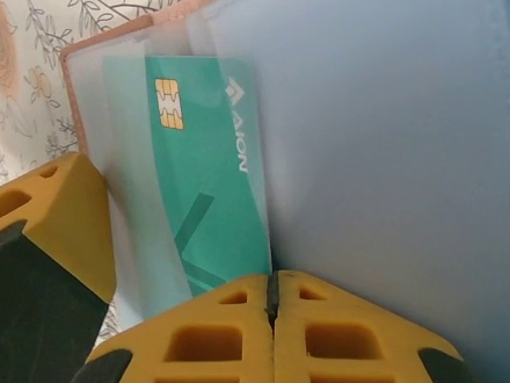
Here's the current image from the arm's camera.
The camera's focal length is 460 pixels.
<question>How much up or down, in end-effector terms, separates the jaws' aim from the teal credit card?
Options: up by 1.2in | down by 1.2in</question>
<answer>up by 1.2in</answer>
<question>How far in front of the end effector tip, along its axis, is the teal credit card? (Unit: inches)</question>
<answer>0.8in</answer>
